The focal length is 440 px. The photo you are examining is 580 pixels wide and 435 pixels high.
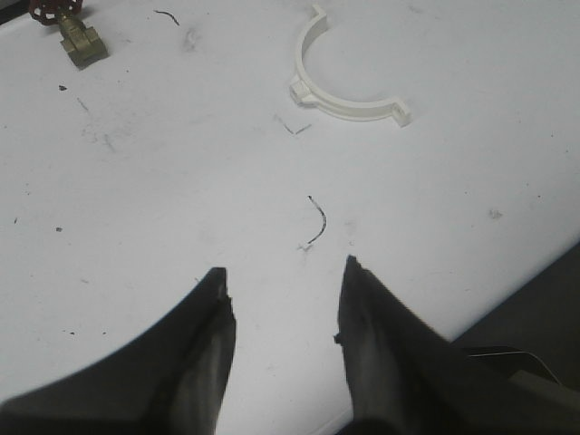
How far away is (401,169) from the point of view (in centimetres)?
37.8

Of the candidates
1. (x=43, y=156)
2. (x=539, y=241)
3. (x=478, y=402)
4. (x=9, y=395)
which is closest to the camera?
(x=478, y=402)

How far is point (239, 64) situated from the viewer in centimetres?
42.9

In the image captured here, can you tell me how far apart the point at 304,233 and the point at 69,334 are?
19.0 centimetres

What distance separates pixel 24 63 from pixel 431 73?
392 mm

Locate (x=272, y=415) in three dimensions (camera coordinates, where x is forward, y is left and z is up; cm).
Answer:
(30.3, 1.2, -14.7)

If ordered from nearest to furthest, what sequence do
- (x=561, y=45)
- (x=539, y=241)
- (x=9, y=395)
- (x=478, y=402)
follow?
(x=478, y=402) < (x=9, y=395) < (x=539, y=241) < (x=561, y=45)

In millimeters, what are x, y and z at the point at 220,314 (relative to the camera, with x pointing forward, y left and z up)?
(101, 16, -27)

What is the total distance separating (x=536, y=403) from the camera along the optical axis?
64 millimetres

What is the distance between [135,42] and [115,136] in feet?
0.36

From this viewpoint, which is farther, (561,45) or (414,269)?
(561,45)

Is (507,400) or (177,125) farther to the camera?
(177,125)

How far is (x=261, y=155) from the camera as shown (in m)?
0.39

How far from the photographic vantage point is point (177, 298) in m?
0.34

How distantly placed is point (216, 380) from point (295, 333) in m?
0.23

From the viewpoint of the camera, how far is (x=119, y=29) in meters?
0.45

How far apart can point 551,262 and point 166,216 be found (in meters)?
0.30

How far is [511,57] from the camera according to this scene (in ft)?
1.39

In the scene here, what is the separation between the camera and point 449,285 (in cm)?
33.6

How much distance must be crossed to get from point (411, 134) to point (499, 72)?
11.0 cm

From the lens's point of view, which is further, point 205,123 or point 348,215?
point 205,123

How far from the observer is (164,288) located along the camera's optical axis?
341 millimetres

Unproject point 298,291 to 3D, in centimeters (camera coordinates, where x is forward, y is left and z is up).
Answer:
(33.7, -0.6, -7.1)
